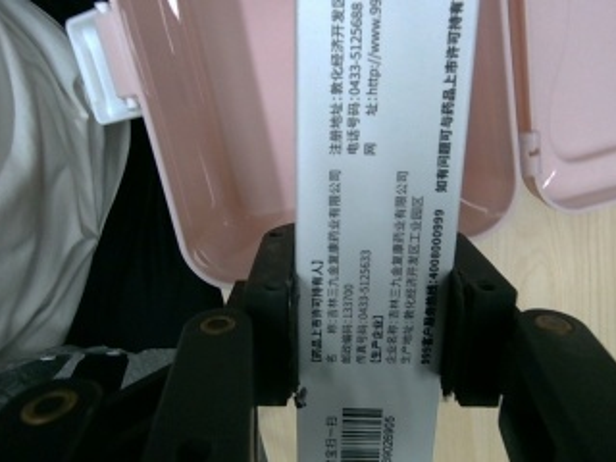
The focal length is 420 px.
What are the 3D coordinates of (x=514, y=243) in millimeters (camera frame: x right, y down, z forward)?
(167, 10, 331)

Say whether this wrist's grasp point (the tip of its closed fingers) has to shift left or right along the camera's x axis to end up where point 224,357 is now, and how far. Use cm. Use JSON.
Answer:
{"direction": "left", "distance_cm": 2.6}

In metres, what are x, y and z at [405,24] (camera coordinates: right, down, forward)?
(0.017, -0.037, 0.073)

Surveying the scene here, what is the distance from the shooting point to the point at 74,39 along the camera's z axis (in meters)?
0.19

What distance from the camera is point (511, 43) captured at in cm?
18.4

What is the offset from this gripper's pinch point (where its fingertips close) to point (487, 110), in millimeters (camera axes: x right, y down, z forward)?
(72, -63, 82)

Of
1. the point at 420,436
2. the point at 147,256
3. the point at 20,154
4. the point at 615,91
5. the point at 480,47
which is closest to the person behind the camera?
the point at 420,436

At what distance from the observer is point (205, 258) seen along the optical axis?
0.680 ft

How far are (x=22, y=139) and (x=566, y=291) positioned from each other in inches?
17.09

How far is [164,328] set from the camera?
0.42m

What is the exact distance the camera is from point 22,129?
0.30 m

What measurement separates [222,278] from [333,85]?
14.0 cm

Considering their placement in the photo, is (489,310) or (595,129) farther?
(595,129)

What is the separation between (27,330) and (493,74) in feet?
1.30

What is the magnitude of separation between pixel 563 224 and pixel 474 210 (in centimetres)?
17.2

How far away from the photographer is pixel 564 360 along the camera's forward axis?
6.1cm

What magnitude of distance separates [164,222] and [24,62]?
0.536 feet

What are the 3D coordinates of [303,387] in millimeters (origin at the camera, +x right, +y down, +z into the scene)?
(-1, 35, 92)

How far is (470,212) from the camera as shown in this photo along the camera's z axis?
0.21 m

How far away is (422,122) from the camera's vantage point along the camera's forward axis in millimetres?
78

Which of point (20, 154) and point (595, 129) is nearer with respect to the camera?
point (595, 129)

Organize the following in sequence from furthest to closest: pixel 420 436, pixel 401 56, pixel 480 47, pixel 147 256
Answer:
pixel 147 256
pixel 480 47
pixel 420 436
pixel 401 56

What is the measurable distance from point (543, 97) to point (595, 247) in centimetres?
20.3

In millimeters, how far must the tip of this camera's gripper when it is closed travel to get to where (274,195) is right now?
206

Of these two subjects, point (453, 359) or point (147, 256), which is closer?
point (453, 359)

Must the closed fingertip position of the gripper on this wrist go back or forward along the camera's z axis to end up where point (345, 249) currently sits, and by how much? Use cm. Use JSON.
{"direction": "back", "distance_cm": 2.8}

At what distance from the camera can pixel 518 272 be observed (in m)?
0.34
